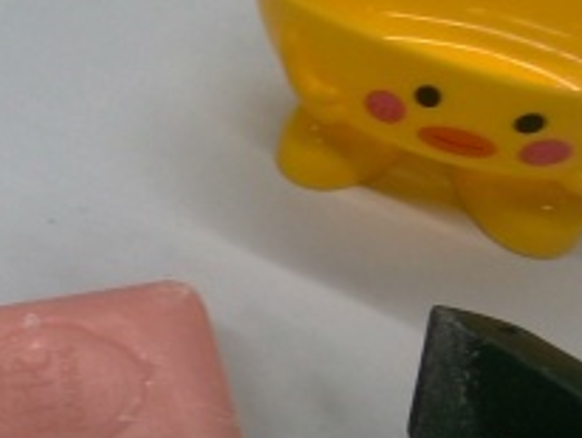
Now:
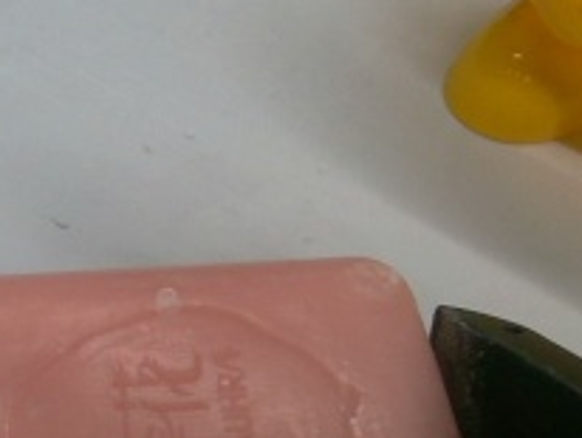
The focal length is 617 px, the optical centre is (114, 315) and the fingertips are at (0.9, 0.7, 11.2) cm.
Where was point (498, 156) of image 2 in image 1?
[316, 201]
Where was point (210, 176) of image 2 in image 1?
[97, 236]
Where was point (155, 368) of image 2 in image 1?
[21, 363]
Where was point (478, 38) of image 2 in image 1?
[291, 118]
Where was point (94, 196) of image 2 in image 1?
[12, 259]
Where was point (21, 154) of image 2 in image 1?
out of view
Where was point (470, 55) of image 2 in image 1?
[287, 130]
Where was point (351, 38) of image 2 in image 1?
[208, 123]
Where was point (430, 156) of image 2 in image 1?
[263, 205]
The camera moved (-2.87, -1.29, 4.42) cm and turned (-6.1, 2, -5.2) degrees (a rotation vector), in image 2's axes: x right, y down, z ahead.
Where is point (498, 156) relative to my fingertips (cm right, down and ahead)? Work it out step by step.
Same point in image 1: (316, 201)
Lens distortion: small
With the camera's turn undone = (316, 201) rotated by (6.1, -2, 5.2) degrees = (310, 152)
Shift in x = 310 − 498 = -188 px
Pixels from centre = 310 − 114 = 196 px
Depth = (focal length × move right − pixels from centre × move ahead) / shift = (617 × (-2.87) − 196 × 4.42) / (-188) = (-1770.79 − 866.32) / (-188) = -2637.11 / (-188) = 14.0 cm
Right of the camera = (x − centre x) × depth / focal length = (498 − 114) × 14.0 / 617 = 8.7 cm
Down from the camera = (y − centre y) × depth / focal length = (156 − 315) × 14.0 / 617 = -3.6 cm
Offset = (right, down, depth) − fingertips = (8.7, -3.6, 14.0) − (0.9, 0.7, 11.2) = (7.8, -4.3, 2.8) cm
Between the fingers? no
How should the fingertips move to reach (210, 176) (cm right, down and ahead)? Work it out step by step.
Same point in image 1: (97, 236)
Lens distortion: small
With the camera's turn undone = (97, 236) rotated by (6.1, -2, 5.2) degrees = (85, 166)
Shift in x = 85 − 210 = -125 px
Pixels from centre = 85 − 114 = -29 px
Depth = (focal length × move right − pixels from centre × move ahead) / shift = (617 × (-2.87) − (-29) × 4.42) / (-125) = (-1770.79 − (-128.18)) / (-125) = -1642.61 / (-125) = 13.1 cm
Right of the camera = (x − centre x) × depth / focal length = (210 − 114) × 13.1 / 617 = 2.0 cm
Down from the camera = (y − centre y) × depth / focal length = (176 − 315) × 13.1 / 617 = -3.0 cm
Offset = (right, down, depth) − fingertips = (2.0, -3.0, 13.1) − (0.9, 0.7, 11.2) = (1.1, -3.7, 1.9) cm
Between the fingers? no
